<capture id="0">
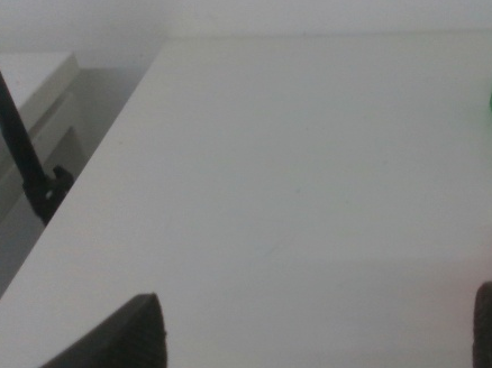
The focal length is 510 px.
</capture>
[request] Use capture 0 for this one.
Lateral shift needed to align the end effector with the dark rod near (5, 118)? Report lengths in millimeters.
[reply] left: 219 mm
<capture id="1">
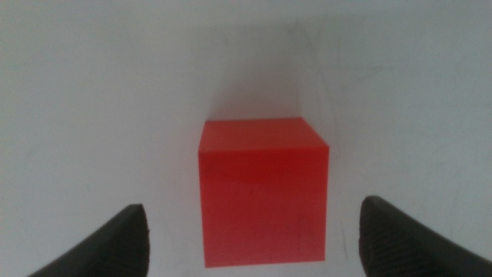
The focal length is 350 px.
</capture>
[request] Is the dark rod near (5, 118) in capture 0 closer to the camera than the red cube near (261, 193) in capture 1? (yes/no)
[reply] no
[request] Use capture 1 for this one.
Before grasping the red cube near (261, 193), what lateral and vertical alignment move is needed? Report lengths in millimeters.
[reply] right: 1 mm; up: 5 mm
